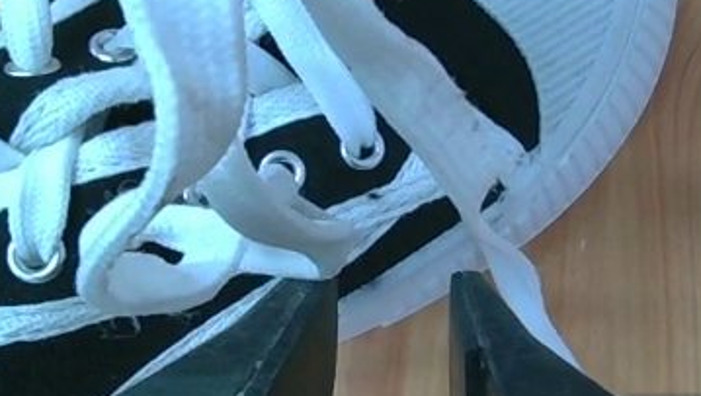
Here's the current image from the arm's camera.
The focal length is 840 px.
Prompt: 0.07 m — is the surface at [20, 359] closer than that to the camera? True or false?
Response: False

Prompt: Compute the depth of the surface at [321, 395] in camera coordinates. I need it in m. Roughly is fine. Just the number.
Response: 0.14

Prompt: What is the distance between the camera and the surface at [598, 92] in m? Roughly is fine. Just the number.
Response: 0.16

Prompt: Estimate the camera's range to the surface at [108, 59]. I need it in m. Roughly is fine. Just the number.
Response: 0.15

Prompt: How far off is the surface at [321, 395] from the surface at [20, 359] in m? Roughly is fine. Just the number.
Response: 0.05

